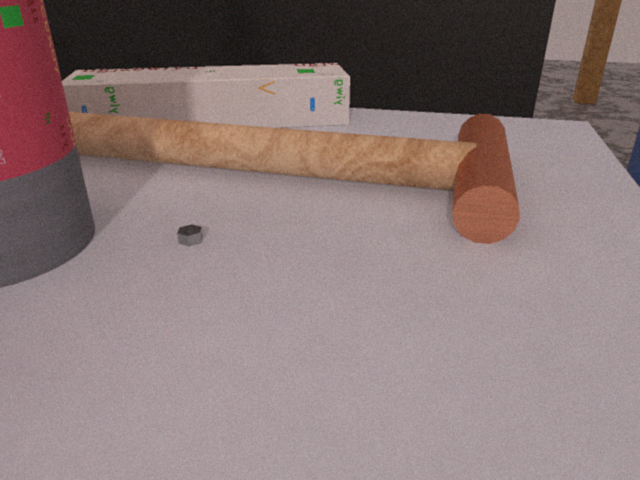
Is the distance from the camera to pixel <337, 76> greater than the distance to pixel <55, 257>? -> yes
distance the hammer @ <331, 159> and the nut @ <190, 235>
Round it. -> 9cm
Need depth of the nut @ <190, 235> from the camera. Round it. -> 22cm
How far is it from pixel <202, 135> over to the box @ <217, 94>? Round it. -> 8cm
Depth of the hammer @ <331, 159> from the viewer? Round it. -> 27cm
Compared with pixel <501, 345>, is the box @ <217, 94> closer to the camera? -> no
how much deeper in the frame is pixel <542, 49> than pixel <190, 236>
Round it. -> 41cm
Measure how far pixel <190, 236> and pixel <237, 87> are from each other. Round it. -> 17cm
